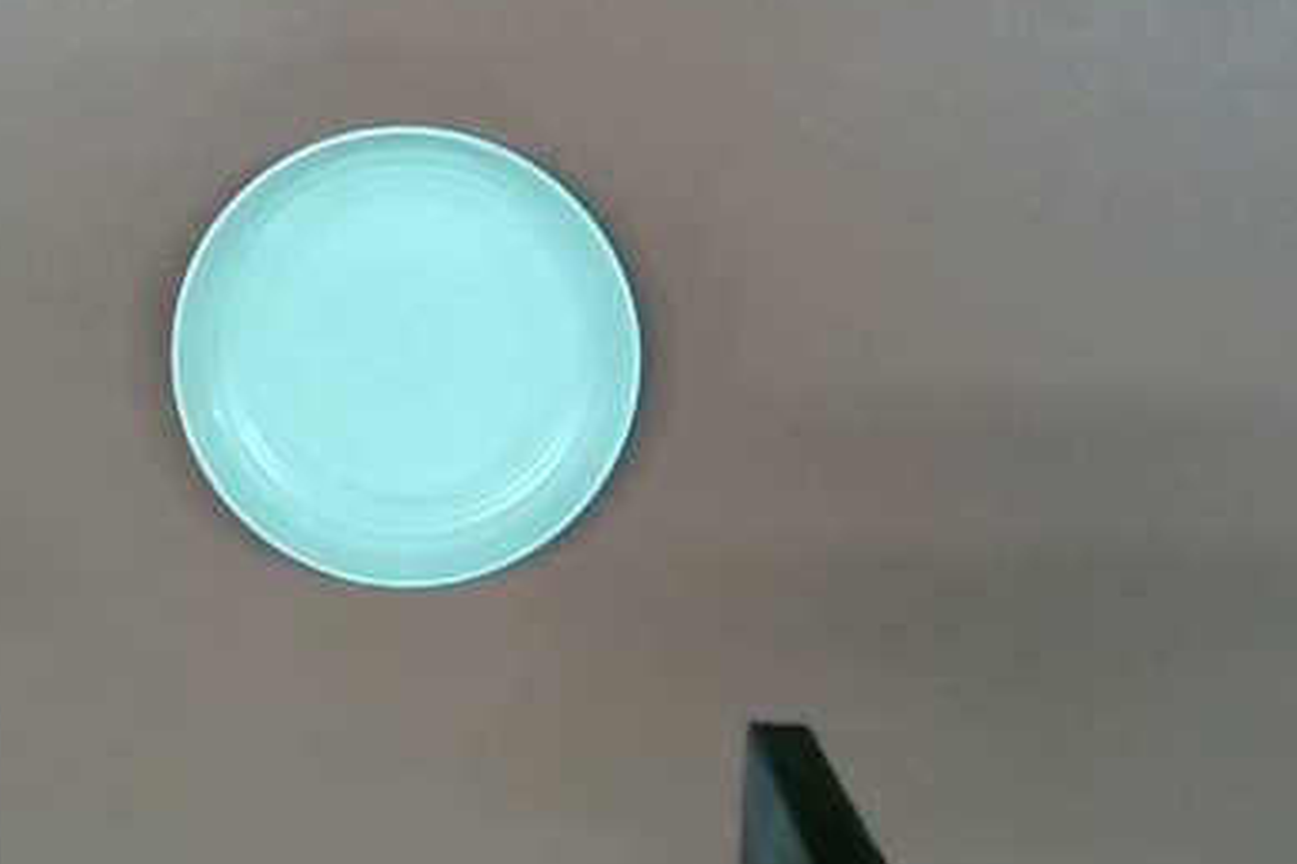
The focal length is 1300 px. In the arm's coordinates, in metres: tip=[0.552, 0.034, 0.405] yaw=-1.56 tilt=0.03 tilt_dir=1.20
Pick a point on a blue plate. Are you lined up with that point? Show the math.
Blue plate: at (405, 328)
Where the gripper would land: (456, 322)
Offset right in the picture ~ -0.022 m
Offset up in the picture ~ -0.003 m
Picture right, in the arm's axes = (cos(yaw), sin(yaw)) = (cos(-1.56), sin(-1.56)) = (0.011, -1.000)
Picture up, in the arm's axes = (-sin(yaw), cos(yaw)) = (1.000, 0.011)
Move = offset right * picture right + offset up * picture up = -0.022 * (0.011, -1.000) + (-0.003) * (1.000, 0.011) = (-0.003, 0.022) m
New position = tip + move = (0.552, 0.034) + (-0.003, 0.022) = (0.549, 0.056) m
Length of the move = sqrt((-0.003)**2 + 0.022**2) = 0.022 m
Lined up (within 0.02 m)? 0.022 >= 0.02, so no
